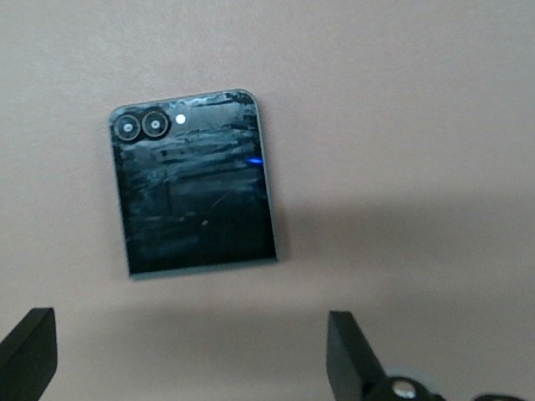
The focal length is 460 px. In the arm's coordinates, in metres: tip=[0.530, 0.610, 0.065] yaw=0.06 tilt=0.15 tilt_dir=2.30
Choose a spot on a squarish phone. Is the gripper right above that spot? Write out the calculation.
Squarish phone: pixel (194, 182)
Where the gripper would land: (217, 273)
Offset right in the picture ≈ -0.009 m
Offset up in the picture ≈ 0.048 m
Picture right, in the arm's axes = (cos(yaw), sin(yaw)) = (cos(0.06), sin(0.06)) = (0.998, 0.060)
Picture up, in the arm's axes = (-sin(yaw), cos(yaw)) = (-0.060, 0.998)
Move = offset right * picture right + offset up * picture up = -0.009 * (0.998, 0.060) + 0.048 * (-0.060, 0.998) = (-0.012, 0.047) m
Target = tip + move = (0.530, 0.610) + (-0.012, 0.047) = (0.518, 0.657) m
Length of the move = sqrt((-0.012)^2 + 0.047^2) = 0.049 m
Lined up (within 0.02 m)? 0.049 >= 0.02, so no
